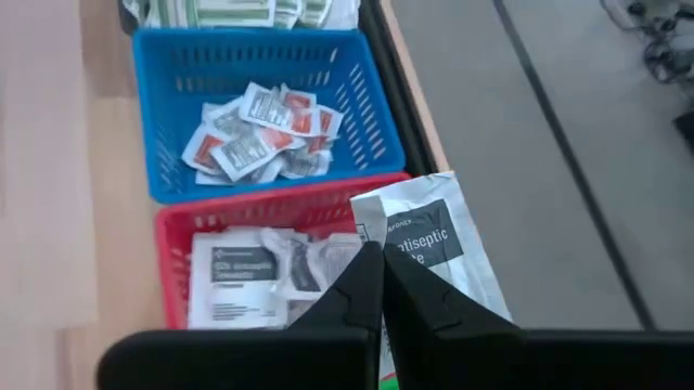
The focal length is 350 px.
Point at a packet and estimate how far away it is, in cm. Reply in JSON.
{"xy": [254, 147], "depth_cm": 24.7}
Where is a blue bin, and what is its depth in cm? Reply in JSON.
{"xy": [198, 65], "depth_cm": 24.0}
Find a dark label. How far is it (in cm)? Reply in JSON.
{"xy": [423, 234], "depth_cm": 11.1}
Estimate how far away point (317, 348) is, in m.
0.035
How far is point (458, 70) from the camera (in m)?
1.598
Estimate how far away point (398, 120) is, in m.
0.297
